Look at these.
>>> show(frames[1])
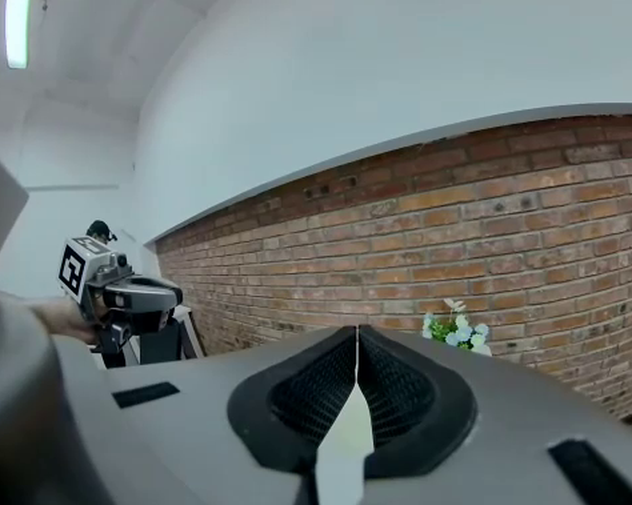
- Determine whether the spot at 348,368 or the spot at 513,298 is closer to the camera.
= spot at 348,368
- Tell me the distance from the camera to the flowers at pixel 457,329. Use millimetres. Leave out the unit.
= 445
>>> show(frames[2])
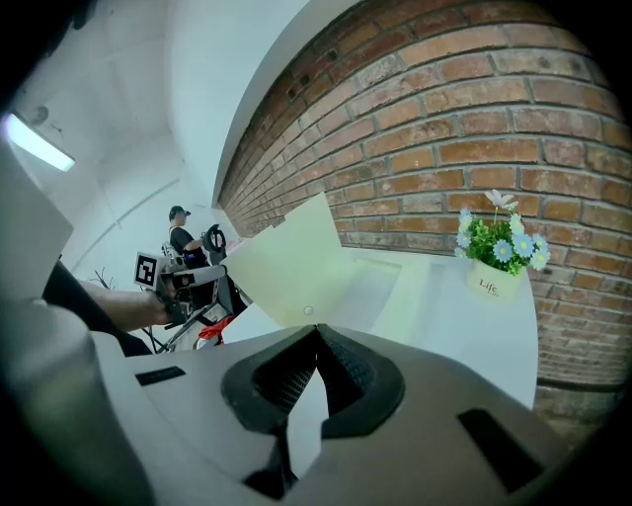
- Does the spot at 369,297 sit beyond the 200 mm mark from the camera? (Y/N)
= Y
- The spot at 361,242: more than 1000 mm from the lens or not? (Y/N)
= N
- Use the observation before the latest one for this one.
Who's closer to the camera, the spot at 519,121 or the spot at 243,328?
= spot at 519,121
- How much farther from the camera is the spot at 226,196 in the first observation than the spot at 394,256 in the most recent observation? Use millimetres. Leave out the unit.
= 382
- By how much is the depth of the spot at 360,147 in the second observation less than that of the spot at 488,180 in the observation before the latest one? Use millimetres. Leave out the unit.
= 61
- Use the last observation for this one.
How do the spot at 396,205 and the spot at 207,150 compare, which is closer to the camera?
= spot at 396,205
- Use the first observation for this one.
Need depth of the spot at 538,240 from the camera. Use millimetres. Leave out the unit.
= 371
